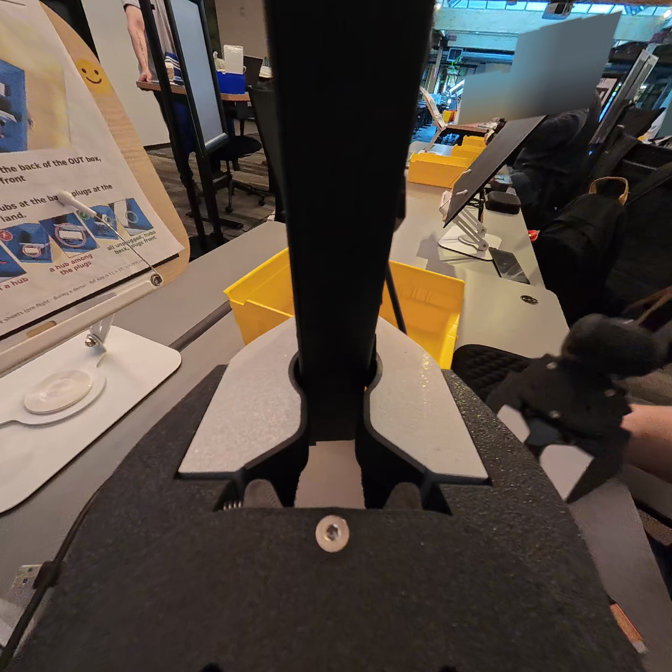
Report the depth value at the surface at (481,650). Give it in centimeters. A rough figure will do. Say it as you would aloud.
Four centimetres
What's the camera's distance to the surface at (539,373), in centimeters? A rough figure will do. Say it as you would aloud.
Twenty-five centimetres
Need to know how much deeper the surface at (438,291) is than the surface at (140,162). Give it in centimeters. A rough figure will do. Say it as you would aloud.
Sixteen centimetres
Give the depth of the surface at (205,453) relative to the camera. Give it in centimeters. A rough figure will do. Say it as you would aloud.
Seven centimetres
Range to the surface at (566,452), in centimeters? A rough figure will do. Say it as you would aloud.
Twenty-two centimetres
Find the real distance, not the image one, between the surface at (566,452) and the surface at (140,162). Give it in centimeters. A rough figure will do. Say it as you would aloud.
Forty-seven centimetres
